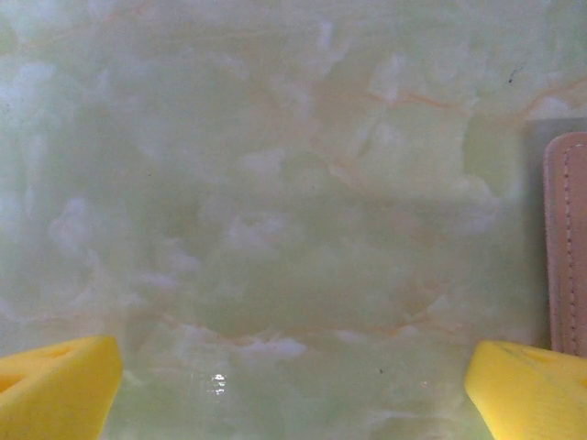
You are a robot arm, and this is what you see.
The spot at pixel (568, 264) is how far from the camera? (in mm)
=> 89 millimetres.
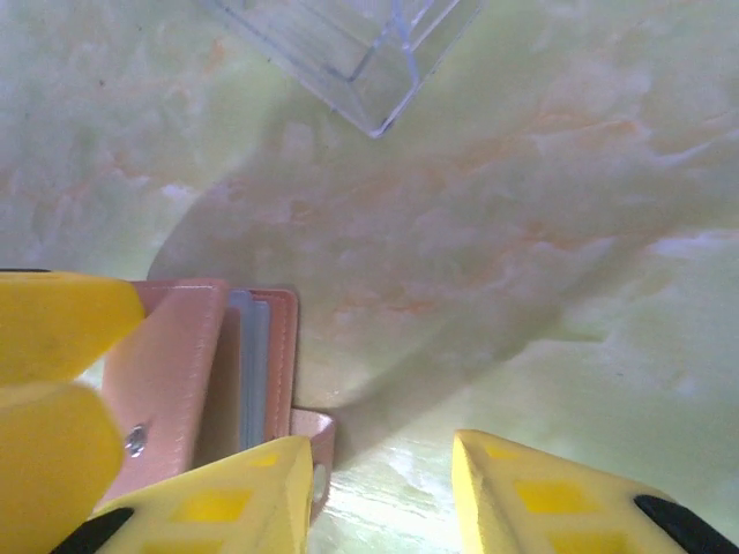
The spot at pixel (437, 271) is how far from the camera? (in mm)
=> 142 millimetres.
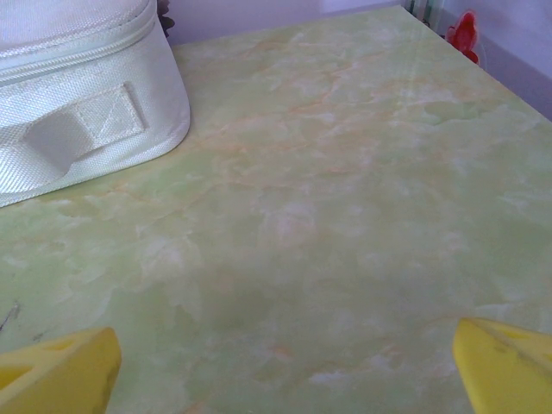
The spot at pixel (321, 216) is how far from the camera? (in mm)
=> 202 millimetres.
